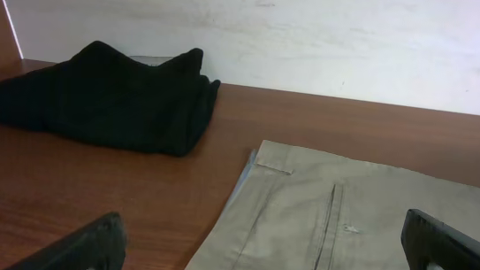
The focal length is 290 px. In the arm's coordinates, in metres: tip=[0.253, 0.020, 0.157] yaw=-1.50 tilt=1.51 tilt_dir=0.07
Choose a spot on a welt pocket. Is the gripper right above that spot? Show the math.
Welt pocket: pixel (323, 261)
Spot straight below the gripper: below the image
Offset right in the image ≈ 0.076 m
Offset up in the image ≈ 0.110 m
Image right, in the arm's axes = (cos(yaw), sin(yaw)) = (cos(-1.50), sin(-1.50)) = (0.071, -0.997)
Image up, in the arm's axes = (-sin(yaw), cos(yaw)) = (0.997, 0.071)
Move = offset right × image right + offset up × image up = 0.076 × (0.071, -0.997) + 0.110 × (0.997, 0.071) = (0.115, -0.068) m
Goal = tip + move = (0.253, 0.020) + (0.115, -0.068) = (0.368, -0.048) m
Distance to move = √(0.115² + (-0.068)²) = 0.134 m
Lined up (within 0.02 m)? 0.134 ≥ 0.02, so no
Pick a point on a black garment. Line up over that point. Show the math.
Black garment: pixel (109, 101)
Spot straight below the gripper: below the image
Offset right in the image ≈ -0.235 m
Offset up in the image ≈ 0.345 m
Image right, in the arm's axes = (cos(yaw), sin(yaw)) = (cos(-1.50), sin(-1.50)) = (0.071, -0.997)
Image up, in the arm's axes = (-sin(yaw), cos(yaw)) = (0.997, 0.071)
Move = offset right × image right + offset up × image up = -0.235 × (0.071, -0.997) + 0.345 × (0.997, 0.071) = (0.327, 0.259) m
Goal = tip + move = (0.253, 0.020) + (0.327, 0.259) = (0.580, 0.279) m
Distance to move = √(0.327² + 0.259²) = 0.417 m
Already lined up (within 0.02 m)? 0.417 ≥ 0.02, so no
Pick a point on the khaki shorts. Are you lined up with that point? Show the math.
Khaki shorts: pixel (309, 226)
Spot straight below the gripper: below the image
Offset right in the image ≈ 0.068 m
Offset up in the image ≈ 0.153 m
Image right, in the arm's axes = (cos(yaw), sin(yaw)) = (cos(-1.50), sin(-1.50)) = (0.071, -0.997)
Image up, in the arm's axes = (-sin(yaw), cos(yaw)) = (0.997, 0.071)
Move = offset right × image right + offset up × image up = 0.068 × (0.071, -0.997) + 0.153 × (0.997, 0.071) = (0.157, -0.057) m
Goal = tip + move = (0.253, 0.020) + (0.157, -0.057) = (0.410, -0.037) m
Distance to move = √(0.157² + (-0.057)²) = 0.167 m
Lined up (within 0.02 m)? 0.167 ≥ 0.02, so no
